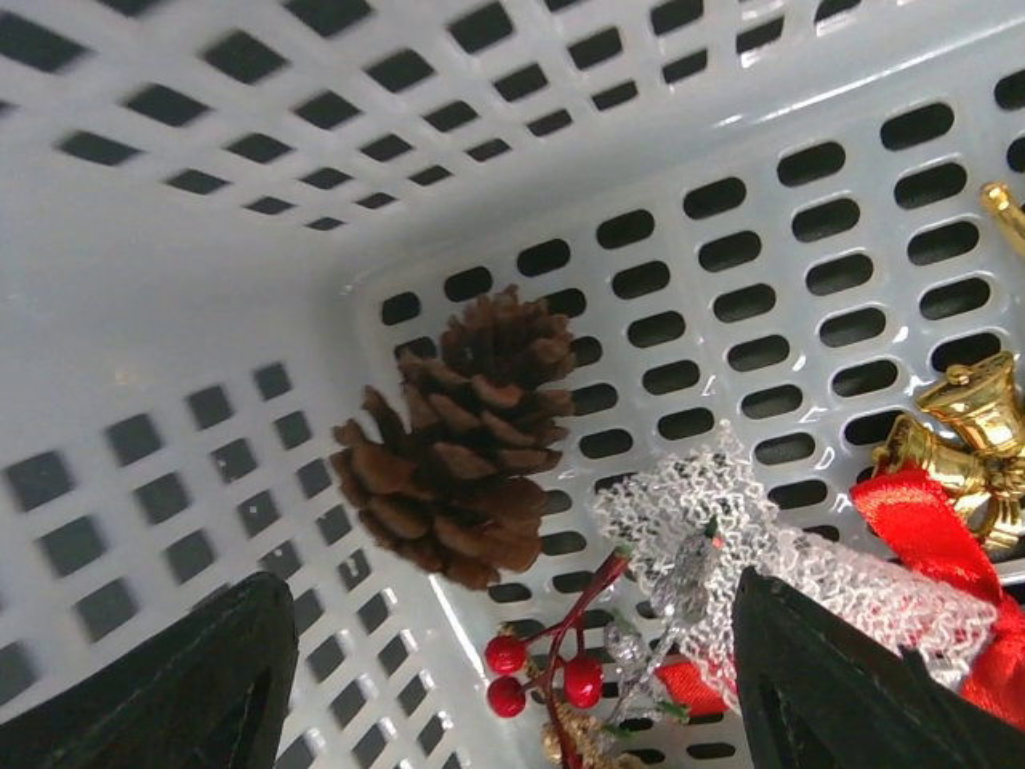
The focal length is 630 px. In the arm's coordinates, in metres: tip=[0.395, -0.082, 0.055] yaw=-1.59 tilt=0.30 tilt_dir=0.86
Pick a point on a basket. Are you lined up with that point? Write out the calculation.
Basket: at (258, 193)
Spot straight below the gripper: (534, 567)
Offset right in the picture ≈ -0.036 m
Offset up in the picture ≈ 0.060 m
Picture right, in the arm's axes = (cos(yaw), sin(yaw)) = (cos(-1.59), sin(-1.59)) = (-0.019, -1.000)
Picture up, in the arm's axes = (-sin(yaw), cos(yaw)) = (1.000, -0.019)
Move = offset right × picture right + offset up × picture up = -0.036 × (-0.019, -1.000) + 0.060 × (1.000, -0.019) = (0.061, 0.035) m
Goal = tip + move = (0.395, -0.082) + (0.061, 0.035) = (0.456, -0.047) m
Distance to move = √(0.061² + 0.035²) = 0.070 m
Lined up (within 0.02 m)? 0.070 ≥ 0.02, so no
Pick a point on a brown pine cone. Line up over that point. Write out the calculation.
Brown pine cone: at (442, 495)
Spot straight below the gripper: (534, 567)
Offset right in the picture ≈ -0.013 m
Offset up in the picture ≈ 0.015 m
Picture right, in the arm's axes = (cos(yaw), sin(yaw)) = (cos(-1.59), sin(-1.59)) = (-0.019, -1.000)
Picture up, in the arm's axes = (-sin(yaw), cos(yaw)) = (1.000, -0.019)
Move = offset right × picture right + offset up × picture up = -0.013 × (-0.019, -1.000) + 0.015 × (1.000, -0.019) = (0.015, 0.013) m
Goal = tip + move = (0.395, -0.082) + (0.015, 0.013) = (0.410, -0.069) m
Distance to move = √(0.015² + 0.013²) = 0.01985 m
Lined up already (within 0.02 m)? 0.01985 < 0.02, so yes
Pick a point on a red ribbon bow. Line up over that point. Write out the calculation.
Red ribbon bow: at (905, 505)
Spot straight below the gripper: (534, 567)
Offset right in the picture ≈ 0.062 m
Offset up in the picture ≈ 0.009 m
Picture right, in the arm's axes = (cos(yaw), sin(yaw)) = (cos(-1.59), sin(-1.59)) = (-0.019, -1.000)
Picture up, in the arm's axes = (-sin(yaw), cos(yaw)) = (1.000, -0.019)
Move = offset right × picture right + offset up × picture up = 0.062 × (-0.019, -1.000) + 0.009 × (1.000, -0.019) = (0.008, -0.062) m
Goal = tip + move = (0.395, -0.082) + (0.008, -0.062) = (0.403, -0.144) m
Distance to move = √(0.008² + (-0.062)²) = 0.063 m
Lined up already (within 0.02 m)? 0.063 ≥ 0.02, so no
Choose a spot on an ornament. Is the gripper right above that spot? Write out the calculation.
Ornament: at (980, 471)
Spot straight below the gripper: (534, 567)
Offset right in the picture ≈ 0.074 m
Offset up in the picture ≈ 0.015 m
Picture right, in the arm's axes = (cos(yaw), sin(yaw)) = (cos(-1.59), sin(-1.59)) = (-0.019, -1.000)
Picture up, in the arm's axes = (-sin(yaw), cos(yaw)) = (1.000, -0.019)
Move = offset right × picture right + offset up × picture up = 0.074 × (-0.019, -1.000) + 0.015 × (1.000, -0.019) = (0.014, -0.074) m
Goal = tip + move = (0.395, -0.082) + (0.014, -0.074) = (0.409, -0.156) m
Distance to move = √(0.014² + (-0.074)²) = 0.075 m
Lined up (within 0.02 m)? 0.075 ≥ 0.02, so no
